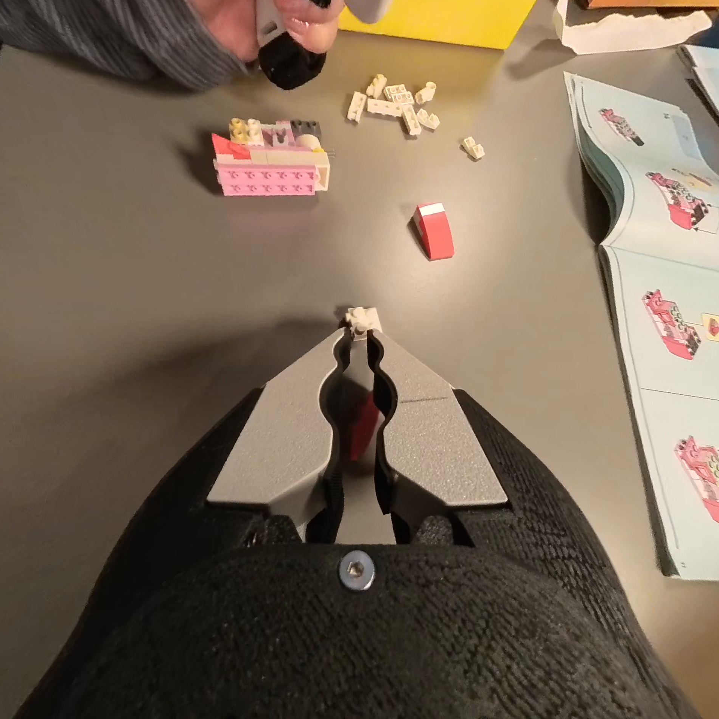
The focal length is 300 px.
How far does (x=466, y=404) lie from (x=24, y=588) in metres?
0.164

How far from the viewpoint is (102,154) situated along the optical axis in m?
0.165

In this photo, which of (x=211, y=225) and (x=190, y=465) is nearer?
(x=190, y=465)

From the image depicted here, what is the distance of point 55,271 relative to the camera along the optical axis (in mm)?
142

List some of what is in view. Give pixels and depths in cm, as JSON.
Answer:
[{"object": "small white brick", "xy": [363, 317], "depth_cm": 15.9}, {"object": "pink brick build", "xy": [271, 161], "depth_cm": 15.6}]

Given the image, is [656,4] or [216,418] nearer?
[216,418]

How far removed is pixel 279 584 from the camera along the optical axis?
0.049 metres

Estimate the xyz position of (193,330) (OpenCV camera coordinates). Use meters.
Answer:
(-0.079, -0.014, 0.145)

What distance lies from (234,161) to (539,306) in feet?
0.619

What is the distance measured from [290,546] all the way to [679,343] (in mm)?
263

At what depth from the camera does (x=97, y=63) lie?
0.553 feet

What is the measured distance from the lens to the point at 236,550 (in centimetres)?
5.6

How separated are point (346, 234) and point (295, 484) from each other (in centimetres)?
14.9

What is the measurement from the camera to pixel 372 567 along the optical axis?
0.168ft

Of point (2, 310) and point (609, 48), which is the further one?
point (609, 48)

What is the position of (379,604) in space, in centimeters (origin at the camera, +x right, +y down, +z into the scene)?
(0.3, 3.7, 4.6)

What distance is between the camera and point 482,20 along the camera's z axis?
23.9 cm

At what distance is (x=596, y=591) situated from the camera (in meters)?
0.051
